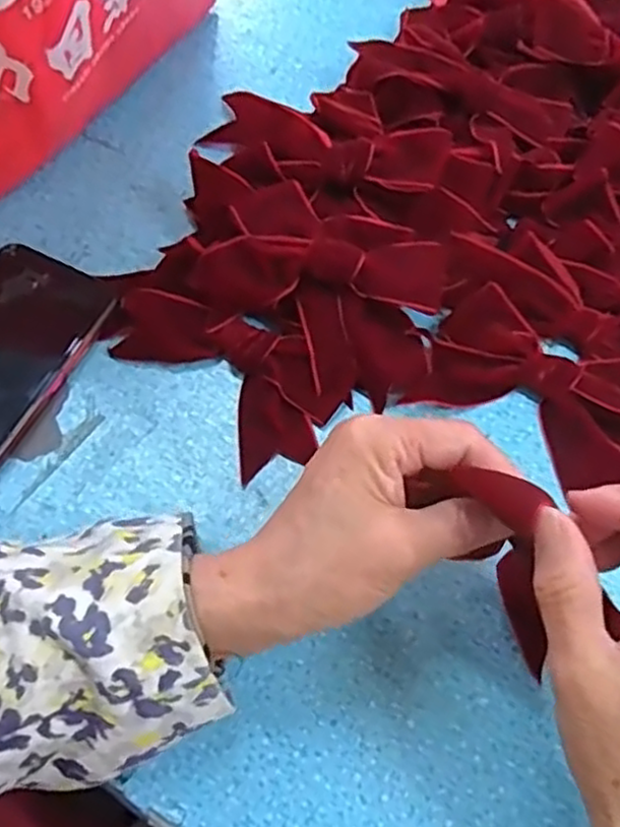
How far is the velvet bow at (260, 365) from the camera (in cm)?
37.2
